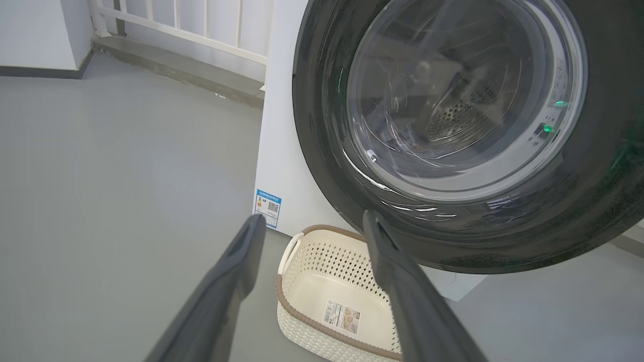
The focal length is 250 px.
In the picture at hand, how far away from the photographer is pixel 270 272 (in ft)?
1.873

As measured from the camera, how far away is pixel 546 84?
34.3 cm

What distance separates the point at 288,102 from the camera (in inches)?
17.79

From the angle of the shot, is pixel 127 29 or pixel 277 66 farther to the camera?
pixel 127 29

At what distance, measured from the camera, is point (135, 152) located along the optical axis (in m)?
0.776

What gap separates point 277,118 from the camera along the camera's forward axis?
1.557 feet

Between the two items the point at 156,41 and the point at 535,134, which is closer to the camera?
the point at 535,134

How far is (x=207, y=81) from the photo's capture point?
1195mm

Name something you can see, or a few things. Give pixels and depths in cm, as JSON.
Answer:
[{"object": "white railing", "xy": [176, 32], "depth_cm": 117.2}]

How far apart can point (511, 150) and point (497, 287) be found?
0.518 m

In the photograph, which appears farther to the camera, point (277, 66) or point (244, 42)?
point (244, 42)

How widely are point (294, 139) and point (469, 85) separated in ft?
1.029

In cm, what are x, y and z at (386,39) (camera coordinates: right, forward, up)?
(10.4, 37.7, 21.1)

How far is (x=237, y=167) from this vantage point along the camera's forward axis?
2.782 feet

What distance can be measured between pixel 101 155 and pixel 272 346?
2.431 feet

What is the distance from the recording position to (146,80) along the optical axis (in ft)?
3.959

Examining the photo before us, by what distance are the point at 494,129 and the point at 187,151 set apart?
870mm

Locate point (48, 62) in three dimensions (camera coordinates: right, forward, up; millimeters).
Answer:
(-1170, 997, 494)
